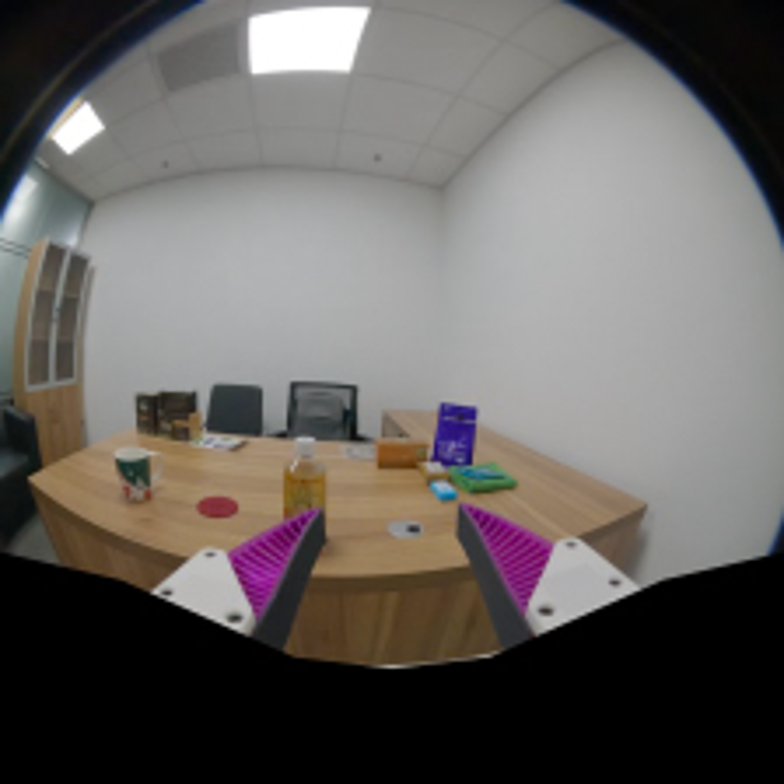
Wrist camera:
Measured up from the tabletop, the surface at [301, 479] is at 12.2 cm.
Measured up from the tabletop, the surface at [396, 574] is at 0.0 cm.
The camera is 29.6 cm above the tabletop.
